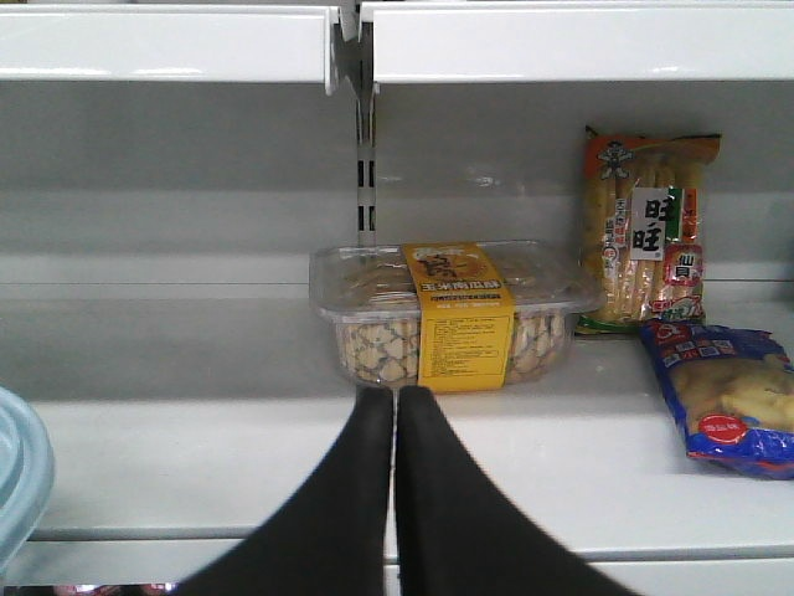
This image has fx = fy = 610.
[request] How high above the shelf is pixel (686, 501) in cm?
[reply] Its height is 0.0 centimeters.
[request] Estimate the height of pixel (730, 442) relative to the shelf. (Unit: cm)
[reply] It's 3.2 centimeters up.
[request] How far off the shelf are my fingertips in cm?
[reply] The tips are 22.1 centimeters up.
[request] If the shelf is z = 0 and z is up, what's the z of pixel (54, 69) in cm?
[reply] It's 27.4 centimeters up.
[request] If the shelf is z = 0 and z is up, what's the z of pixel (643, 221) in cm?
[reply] Its height is 11.0 centimeters.
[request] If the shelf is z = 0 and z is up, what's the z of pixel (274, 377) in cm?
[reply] It's 0.0 centimeters up.
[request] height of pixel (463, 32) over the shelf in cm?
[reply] Its height is 28.9 centimeters.
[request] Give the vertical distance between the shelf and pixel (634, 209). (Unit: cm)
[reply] It's 12.1 centimeters up.
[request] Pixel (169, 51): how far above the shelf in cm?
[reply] It's 28.1 centimeters up.
